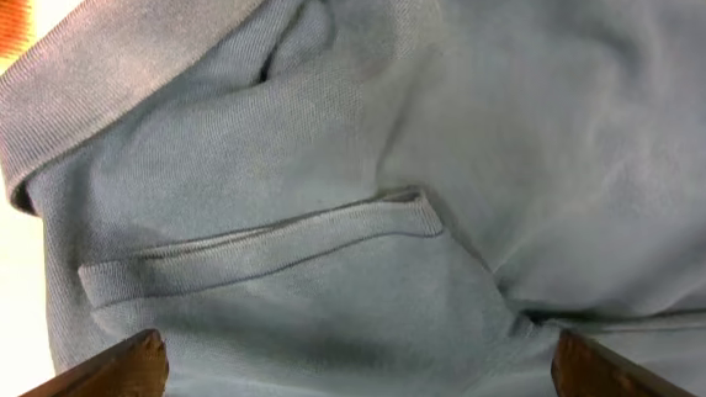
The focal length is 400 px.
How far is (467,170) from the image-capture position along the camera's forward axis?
207mm

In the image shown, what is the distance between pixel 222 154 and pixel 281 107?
33mm

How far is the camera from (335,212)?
0.19 m

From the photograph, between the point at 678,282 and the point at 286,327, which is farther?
the point at 678,282

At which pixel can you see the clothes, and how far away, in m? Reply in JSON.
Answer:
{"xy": [461, 170], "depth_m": 0.207}

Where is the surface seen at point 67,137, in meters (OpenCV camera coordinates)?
(-0.113, -0.024, 0.161)

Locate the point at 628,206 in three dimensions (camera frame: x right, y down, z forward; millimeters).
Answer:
(155, 4, 219)

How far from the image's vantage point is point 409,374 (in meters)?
0.21

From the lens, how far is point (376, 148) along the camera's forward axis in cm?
19.6

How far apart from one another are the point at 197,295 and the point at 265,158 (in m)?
0.07

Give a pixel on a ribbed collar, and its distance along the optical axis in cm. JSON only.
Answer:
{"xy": [129, 72], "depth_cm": 16.2}

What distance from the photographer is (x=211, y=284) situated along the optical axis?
0.19 m

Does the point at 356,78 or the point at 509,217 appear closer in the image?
the point at 356,78

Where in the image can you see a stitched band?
(253,249)

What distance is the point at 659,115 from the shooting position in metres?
0.22

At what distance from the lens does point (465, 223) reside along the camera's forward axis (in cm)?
21.1

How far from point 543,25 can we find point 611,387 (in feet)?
0.61

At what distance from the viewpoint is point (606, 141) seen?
214 mm

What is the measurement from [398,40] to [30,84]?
154mm

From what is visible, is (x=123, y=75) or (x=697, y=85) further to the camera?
(x=697, y=85)
